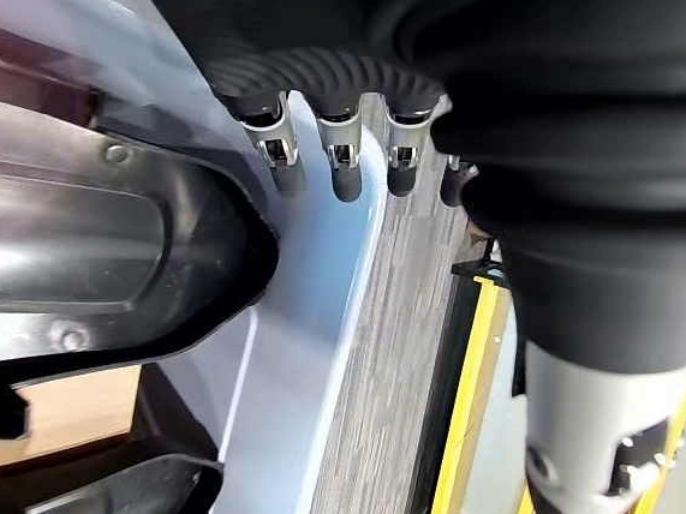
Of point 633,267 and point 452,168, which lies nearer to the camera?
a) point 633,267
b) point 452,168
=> a
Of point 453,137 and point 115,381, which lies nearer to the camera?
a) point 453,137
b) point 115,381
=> a
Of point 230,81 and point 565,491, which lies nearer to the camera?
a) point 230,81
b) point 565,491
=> b
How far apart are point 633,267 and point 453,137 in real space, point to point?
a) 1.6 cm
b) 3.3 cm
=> b
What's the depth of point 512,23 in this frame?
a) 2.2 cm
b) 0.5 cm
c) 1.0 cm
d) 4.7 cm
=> d
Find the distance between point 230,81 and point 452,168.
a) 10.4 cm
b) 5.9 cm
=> a
